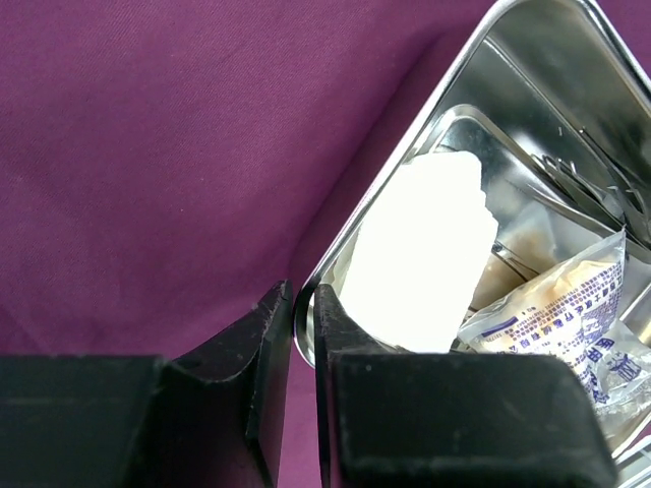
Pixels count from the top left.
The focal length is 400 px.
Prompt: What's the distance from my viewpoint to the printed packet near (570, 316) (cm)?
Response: 19.1

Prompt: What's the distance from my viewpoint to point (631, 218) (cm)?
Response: 22.1

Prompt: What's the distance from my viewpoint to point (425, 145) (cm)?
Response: 17.6

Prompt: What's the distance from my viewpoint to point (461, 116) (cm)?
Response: 17.7

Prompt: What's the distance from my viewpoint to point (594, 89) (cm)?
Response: 19.1

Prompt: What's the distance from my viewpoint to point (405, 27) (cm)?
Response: 15.8

